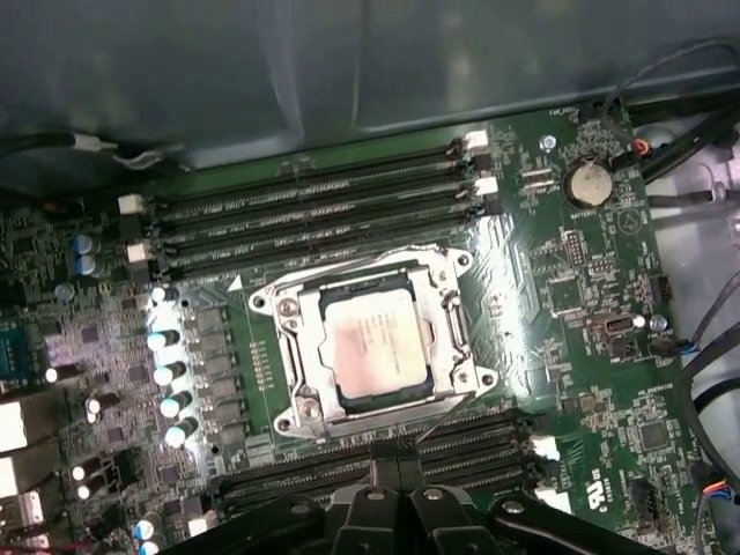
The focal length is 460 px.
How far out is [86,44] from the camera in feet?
0.361

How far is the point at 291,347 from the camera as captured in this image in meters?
0.202

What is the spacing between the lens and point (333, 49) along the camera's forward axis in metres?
0.132

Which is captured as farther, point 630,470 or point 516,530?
point 630,470

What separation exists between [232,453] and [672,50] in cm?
25.0

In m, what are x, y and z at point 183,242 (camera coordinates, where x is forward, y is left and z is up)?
(0.200, 0.080, 0.017)

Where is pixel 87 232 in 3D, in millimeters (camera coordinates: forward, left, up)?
(200, 123, 22)

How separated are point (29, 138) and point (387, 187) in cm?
13.2

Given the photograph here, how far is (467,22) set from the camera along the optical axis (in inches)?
5.20

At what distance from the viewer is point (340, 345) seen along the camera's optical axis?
0.654 feet

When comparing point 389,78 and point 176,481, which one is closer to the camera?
point 389,78

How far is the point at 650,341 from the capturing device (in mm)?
218

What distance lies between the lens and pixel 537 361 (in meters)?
0.213

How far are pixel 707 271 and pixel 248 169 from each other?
0.775ft

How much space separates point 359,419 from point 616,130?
172mm

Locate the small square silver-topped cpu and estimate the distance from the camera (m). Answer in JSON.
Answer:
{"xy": [374, 347], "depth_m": 0.200}

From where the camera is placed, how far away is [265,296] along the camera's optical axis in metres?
0.204
